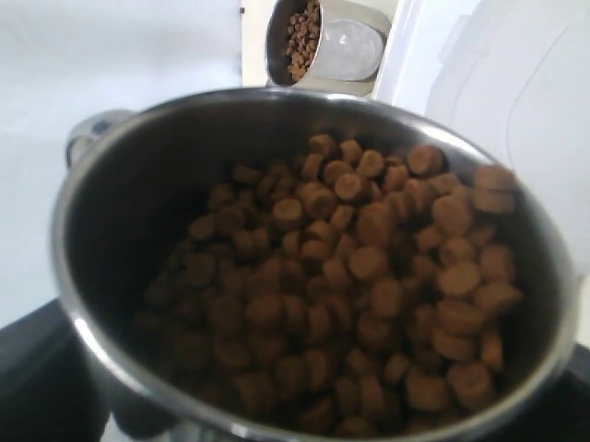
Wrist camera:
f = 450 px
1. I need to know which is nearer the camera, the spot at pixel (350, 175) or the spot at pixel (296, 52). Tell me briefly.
The spot at pixel (350, 175), it seems.
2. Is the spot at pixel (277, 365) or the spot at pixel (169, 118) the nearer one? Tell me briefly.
Should be the spot at pixel (277, 365).
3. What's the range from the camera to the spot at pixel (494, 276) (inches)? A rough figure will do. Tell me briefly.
3in from the camera.
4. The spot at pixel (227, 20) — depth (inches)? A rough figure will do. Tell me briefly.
That's 22in.
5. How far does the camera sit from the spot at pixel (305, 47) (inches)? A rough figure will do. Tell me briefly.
Around 15in.
